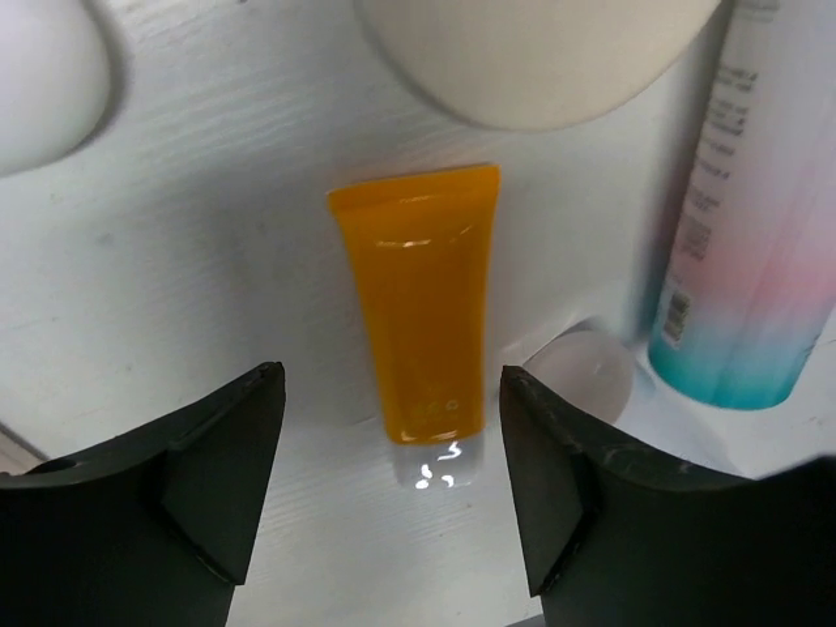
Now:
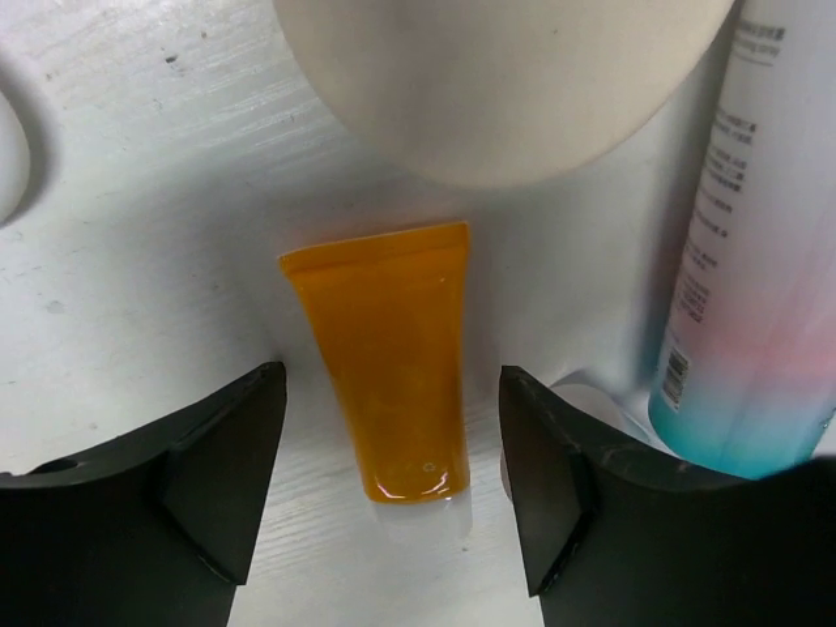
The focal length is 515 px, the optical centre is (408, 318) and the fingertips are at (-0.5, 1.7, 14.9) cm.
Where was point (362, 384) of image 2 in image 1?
[396, 322]
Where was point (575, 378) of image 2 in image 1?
[584, 325]
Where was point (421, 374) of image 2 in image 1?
[451, 313]
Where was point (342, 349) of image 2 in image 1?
[380, 286]
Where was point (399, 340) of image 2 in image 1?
[433, 278]
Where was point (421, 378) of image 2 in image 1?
[451, 317]
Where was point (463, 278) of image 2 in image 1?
[492, 221]
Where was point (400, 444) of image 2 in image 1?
[426, 383]
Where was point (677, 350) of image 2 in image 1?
[679, 291]
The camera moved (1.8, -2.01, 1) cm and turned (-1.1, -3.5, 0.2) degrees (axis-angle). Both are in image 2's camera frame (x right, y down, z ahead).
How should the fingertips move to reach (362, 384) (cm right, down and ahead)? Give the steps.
Same point in image 1: (396, 322)
Lens distortion: small
Without the rotation = (396, 322) rotated by (1.1, 3.5, -0.2) degrees = (427, 312)
Shift in y = 312 - 384 = -72 px
Pixels from centre = 312 - 318 = -6 px
Depth = (focal length * move down - pixels from centre * move ahead) / shift = (515 * (-2.01) - (-6) * 1) / (-72) = (-1035.15 - (-6)) / (-72) = -1029.15 / (-72) = 14.3 cm
Right of the camera = (x - centre x) * depth / focal length = (362 - 408) * 14.3 / 515 = -1.3 cm
Down from the camera = (y - centre y) * depth / focal length = (384 - 318) * 14.3 / 515 = 1.8 cm
From the fingertips = (right, down, depth) - fingertips = (-1.3, 1.8, 14.3) - (-0.5, 1.7, 14.9) = (-0.8, 0.1, -0.6) cm
Between the fingers? yes
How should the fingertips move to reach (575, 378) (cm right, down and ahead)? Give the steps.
Same point in image 1: (584, 325)
Lens distortion: small
Without the rotation = (584, 325) rotated by (1.1, 3.5, -0.2) degrees = (620, 314)
Shift in y = 314 - 378 = -64 px
Pixels from centre = 314 - 318 = -4 px
Depth = (focal length * move down - pixels from centre * move ahead) / shift = (515 * (-2.01) - (-4) * 1) / (-64) = (-1035.15 - (-4)) / (-64) = -1031.15 / (-64) = 16.1 cm
Right of the camera = (x - centre x) * depth / focal length = (575 - 408) * 16.1 / 515 = 5.2 cm
Down from the camera = (y - centre y) * depth / focal length = (378 - 318) * 16.1 / 515 = 1.9 cm
From the fingertips = (right, down, depth) - fingertips = (5.2, 1.9, 16.1) - (-0.5, 1.7, 14.9) = (5.7, 0.2, 1.2) cm
Between the fingers? no
